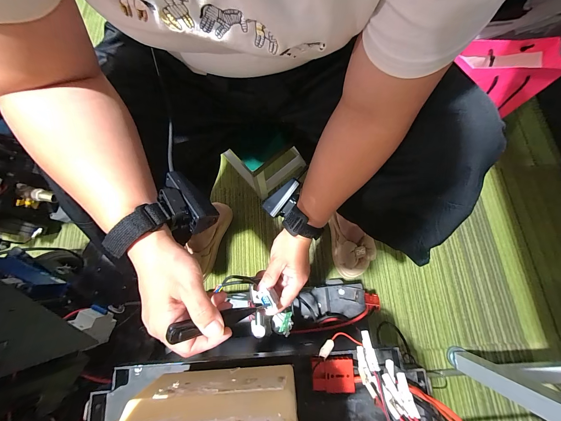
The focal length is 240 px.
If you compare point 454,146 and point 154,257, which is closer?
point 154,257

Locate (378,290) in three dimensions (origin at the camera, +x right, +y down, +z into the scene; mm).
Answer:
(282, 230, 695)

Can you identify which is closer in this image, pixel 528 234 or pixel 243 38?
pixel 243 38

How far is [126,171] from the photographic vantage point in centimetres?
23.1

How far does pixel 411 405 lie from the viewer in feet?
0.55

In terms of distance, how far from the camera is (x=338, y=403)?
29.6cm

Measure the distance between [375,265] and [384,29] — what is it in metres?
0.64

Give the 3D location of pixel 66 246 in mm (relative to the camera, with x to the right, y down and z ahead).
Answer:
(-693, 116, 778)

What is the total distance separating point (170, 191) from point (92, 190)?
0.07 meters

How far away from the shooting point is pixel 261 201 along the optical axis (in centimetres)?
76.7

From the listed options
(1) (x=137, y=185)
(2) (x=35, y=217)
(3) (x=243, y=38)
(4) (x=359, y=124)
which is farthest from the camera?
(2) (x=35, y=217)

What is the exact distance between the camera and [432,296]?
69.3cm

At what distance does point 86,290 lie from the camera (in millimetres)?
561

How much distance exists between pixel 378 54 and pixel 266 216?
593mm

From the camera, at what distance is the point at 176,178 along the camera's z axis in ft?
0.86

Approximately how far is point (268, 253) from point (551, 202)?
91.9 centimetres

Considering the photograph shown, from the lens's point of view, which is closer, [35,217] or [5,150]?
[5,150]

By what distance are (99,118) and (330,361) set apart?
0.36m

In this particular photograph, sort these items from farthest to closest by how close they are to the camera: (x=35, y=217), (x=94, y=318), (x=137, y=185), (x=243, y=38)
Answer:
(x=35, y=217), (x=94, y=318), (x=137, y=185), (x=243, y=38)

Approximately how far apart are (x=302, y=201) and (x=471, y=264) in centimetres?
68.7

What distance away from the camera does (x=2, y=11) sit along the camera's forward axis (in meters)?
0.16

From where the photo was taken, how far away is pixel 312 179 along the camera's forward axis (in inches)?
12.67

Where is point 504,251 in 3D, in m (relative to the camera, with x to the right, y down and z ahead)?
(0.677, 0.123, 0.732)
